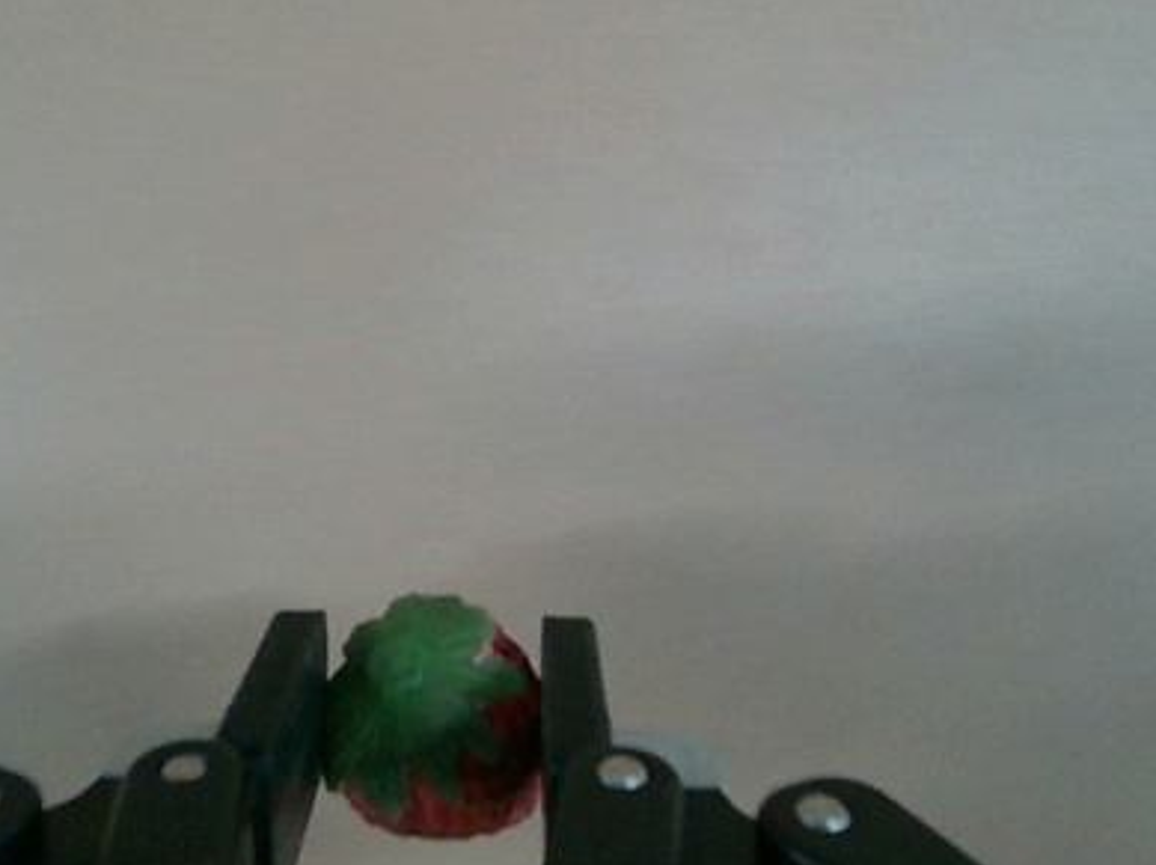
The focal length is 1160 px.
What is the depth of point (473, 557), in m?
0.25
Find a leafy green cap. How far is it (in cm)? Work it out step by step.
Pixel: (429, 714)
Opposite edges: (379, 808), (464, 601)
Span in pixels = sqrt((464 - 379)**2 + (808 - 601)**2) = 224 px
Real span ~ 2.8 cm
Depth = focal length * real span / span in pixels = 1160 * 2.8 / 224 = 14.5 cm
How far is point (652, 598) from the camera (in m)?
0.25
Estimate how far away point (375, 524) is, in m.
0.24
